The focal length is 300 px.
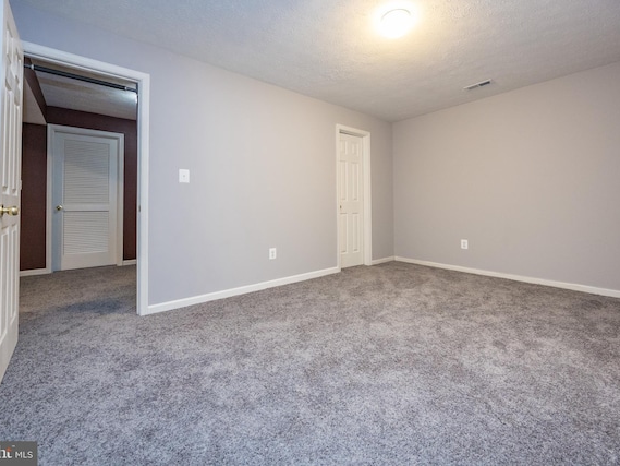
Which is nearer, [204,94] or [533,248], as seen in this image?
[204,94]

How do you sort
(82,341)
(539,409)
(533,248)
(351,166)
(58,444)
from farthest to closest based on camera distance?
1. (351,166)
2. (533,248)
3. (82,341)
4. (539,409)
5. (58,444)

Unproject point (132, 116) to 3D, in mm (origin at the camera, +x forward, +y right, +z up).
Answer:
(4633, -2761, 1814)

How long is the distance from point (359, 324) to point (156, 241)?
1808 millimetres

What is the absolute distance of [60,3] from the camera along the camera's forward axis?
202 cm

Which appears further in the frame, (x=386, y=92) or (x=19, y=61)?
(x=386, y=92)

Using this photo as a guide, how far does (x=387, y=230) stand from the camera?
4.83 metres

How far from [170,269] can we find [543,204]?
3.98 meters

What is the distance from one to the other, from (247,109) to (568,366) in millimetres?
3246

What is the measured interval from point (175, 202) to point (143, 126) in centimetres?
66

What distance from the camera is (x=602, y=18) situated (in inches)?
85.7

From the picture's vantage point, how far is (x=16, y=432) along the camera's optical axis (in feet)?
3.71

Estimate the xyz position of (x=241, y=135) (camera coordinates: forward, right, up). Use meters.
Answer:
(3.06, -0.71, 1.00)

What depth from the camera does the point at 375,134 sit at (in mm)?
4603

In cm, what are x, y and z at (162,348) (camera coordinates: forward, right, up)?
(186, -92, -72)

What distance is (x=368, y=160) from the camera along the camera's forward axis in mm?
4522

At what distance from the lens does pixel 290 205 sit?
3518 millimetres

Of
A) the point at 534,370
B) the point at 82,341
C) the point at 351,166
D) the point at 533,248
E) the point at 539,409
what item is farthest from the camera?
the point at 351,166

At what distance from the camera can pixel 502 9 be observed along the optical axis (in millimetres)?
2081

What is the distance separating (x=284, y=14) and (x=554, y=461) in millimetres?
2790

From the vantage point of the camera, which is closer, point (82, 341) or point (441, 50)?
point (82, 341)

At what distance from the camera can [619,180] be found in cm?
287

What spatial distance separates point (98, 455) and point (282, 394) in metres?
0.70
